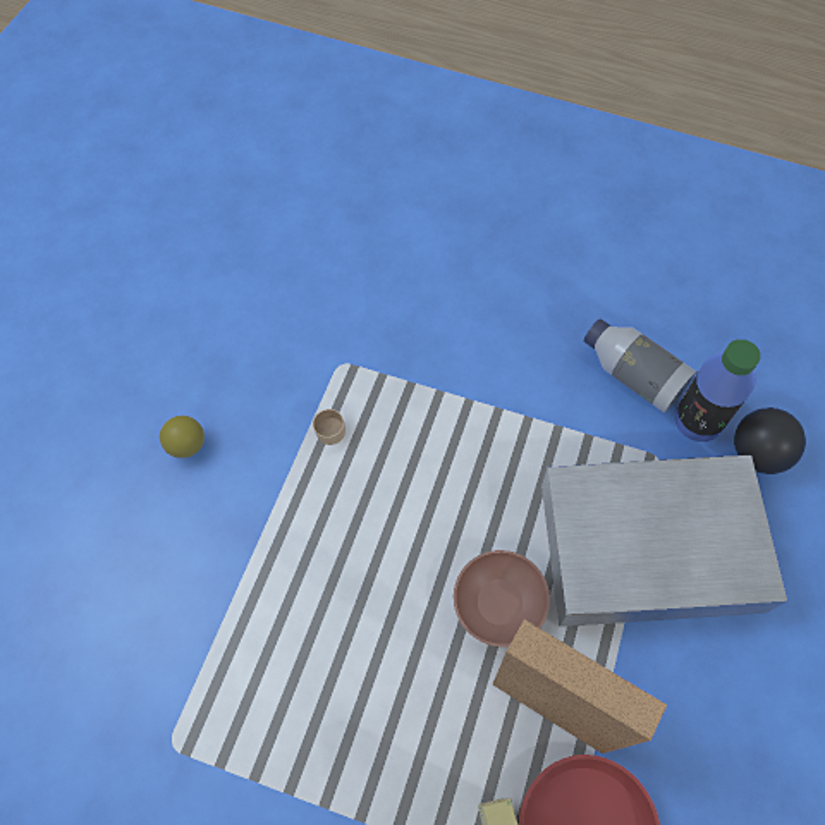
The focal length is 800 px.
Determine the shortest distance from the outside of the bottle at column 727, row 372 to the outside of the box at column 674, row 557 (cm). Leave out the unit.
3.7

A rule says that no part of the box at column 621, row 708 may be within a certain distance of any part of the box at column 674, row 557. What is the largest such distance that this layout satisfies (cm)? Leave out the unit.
5.0

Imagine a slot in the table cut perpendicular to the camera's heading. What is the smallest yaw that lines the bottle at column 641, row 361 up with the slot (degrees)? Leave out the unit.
42

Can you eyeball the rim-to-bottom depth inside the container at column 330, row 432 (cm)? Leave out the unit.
1.7

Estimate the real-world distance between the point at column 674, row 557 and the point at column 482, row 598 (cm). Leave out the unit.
17.8

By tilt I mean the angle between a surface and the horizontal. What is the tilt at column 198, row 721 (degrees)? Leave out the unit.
0

